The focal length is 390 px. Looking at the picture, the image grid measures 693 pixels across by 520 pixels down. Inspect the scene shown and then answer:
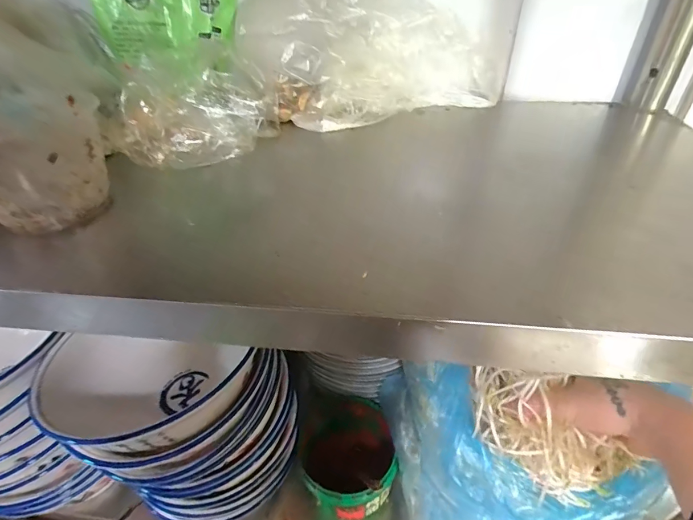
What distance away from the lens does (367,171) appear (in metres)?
0.507

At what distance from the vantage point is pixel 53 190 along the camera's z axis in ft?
0.892

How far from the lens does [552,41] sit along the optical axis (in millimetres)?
481

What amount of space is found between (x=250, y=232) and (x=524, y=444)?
0.401 metres

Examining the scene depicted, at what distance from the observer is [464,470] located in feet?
1.261

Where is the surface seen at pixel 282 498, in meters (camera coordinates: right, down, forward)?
(-0.090, 0.335, 0.553)

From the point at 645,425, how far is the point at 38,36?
589 millimetres

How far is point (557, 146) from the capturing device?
525 mm

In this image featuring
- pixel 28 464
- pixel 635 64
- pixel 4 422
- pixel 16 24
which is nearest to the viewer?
pixel 16 24

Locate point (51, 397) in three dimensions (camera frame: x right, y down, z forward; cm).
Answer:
(-27.4, 12.8, 36.5)

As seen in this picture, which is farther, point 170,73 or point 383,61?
point 383,61

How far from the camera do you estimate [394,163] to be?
51.5 cm

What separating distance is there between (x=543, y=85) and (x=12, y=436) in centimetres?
71.8

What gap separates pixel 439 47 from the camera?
1.508ft

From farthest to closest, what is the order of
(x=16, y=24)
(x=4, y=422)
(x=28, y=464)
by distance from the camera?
(x=28, y=464)
(x=4, y=422)
(x=16, y=24)

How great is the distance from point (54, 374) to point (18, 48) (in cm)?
30.7

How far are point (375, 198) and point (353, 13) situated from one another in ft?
0.704

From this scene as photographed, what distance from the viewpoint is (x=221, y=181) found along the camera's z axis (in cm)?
45.9

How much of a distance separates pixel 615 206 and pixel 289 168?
43.7 centimetres

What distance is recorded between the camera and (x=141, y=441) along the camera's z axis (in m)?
0.313

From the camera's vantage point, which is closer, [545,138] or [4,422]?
[4,422]

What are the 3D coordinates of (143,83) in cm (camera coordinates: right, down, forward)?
(-18.1, -15.8, 35.1)
